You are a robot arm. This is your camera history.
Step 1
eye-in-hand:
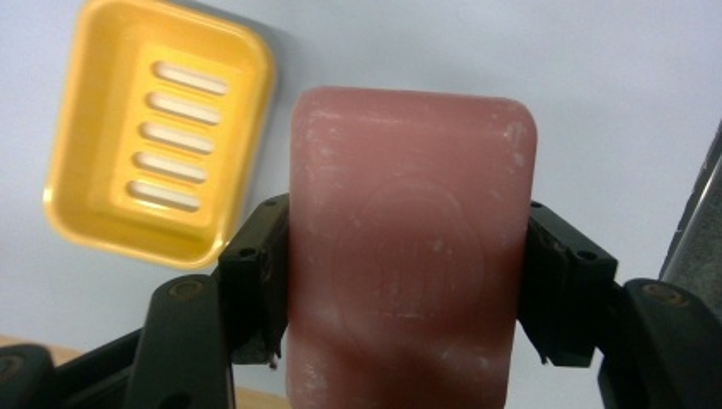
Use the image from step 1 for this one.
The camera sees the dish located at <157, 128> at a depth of 20.8 centimetres.
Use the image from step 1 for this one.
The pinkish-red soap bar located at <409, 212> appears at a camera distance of 6.7 centimetres.
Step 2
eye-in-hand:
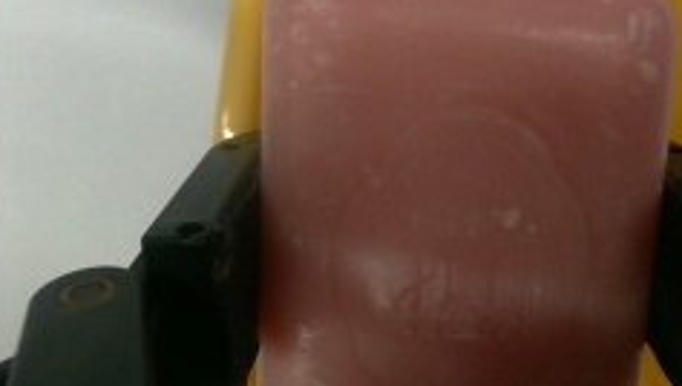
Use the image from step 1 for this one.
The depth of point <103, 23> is 18.0 centimetres.
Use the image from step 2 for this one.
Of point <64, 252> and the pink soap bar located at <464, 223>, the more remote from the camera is point <64, 252>.
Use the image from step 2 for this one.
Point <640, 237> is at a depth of 6.6 centimetres.
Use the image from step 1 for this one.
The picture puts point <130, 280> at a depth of 23.0 centimetres.
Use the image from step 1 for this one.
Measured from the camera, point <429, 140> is 6.5 centimetres away.
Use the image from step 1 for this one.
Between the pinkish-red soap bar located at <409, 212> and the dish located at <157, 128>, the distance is 19.3 centimetres.
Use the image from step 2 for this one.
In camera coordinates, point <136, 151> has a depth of 15.0 centimetres.
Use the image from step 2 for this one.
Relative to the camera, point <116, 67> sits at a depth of 14.4 centimetres.
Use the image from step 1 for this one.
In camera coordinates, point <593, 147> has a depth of 24.3 centimetres.
